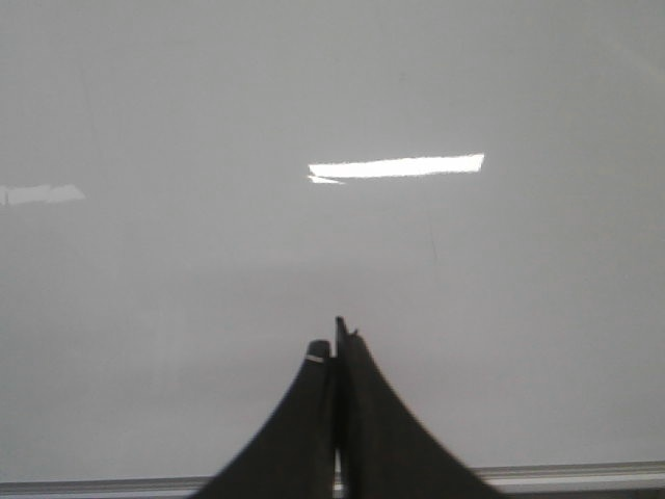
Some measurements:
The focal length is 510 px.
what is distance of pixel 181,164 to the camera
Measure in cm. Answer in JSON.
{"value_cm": 35.0}

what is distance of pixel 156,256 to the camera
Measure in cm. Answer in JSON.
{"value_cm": 35.4}

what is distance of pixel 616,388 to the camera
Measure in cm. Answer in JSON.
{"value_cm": 34.5}

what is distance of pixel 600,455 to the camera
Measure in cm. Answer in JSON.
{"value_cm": 35.0}

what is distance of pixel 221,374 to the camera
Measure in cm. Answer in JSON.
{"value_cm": 35.7}

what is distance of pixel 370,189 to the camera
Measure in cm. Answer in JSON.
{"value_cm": 34.3}

